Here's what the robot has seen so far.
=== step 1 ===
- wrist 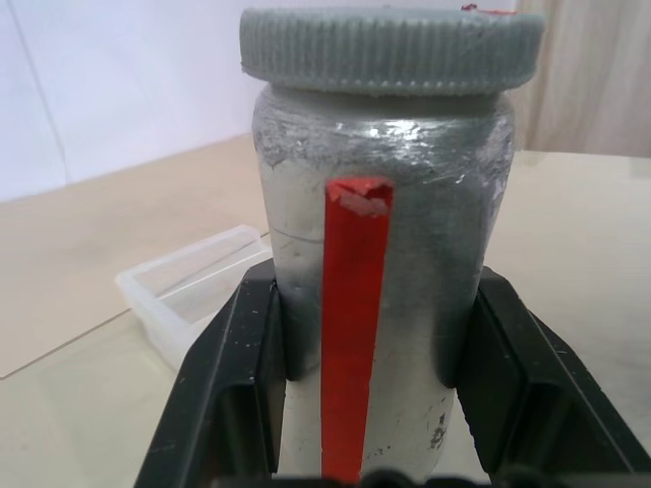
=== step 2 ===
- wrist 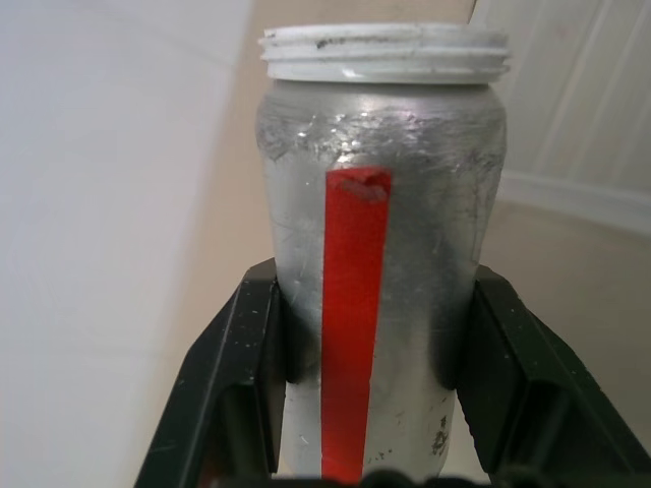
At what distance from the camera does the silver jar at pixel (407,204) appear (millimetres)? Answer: 60 mm
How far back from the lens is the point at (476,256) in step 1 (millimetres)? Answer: 68 mm
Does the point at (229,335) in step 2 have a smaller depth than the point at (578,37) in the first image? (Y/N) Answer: Y
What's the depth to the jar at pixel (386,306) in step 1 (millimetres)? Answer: 65 mm
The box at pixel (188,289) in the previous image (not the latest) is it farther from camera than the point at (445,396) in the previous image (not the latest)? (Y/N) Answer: Y
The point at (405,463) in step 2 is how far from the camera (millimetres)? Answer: 84 mm
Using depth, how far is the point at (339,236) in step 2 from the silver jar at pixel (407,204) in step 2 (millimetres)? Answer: 11 mm
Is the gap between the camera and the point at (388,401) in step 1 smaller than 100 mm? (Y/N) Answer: Y
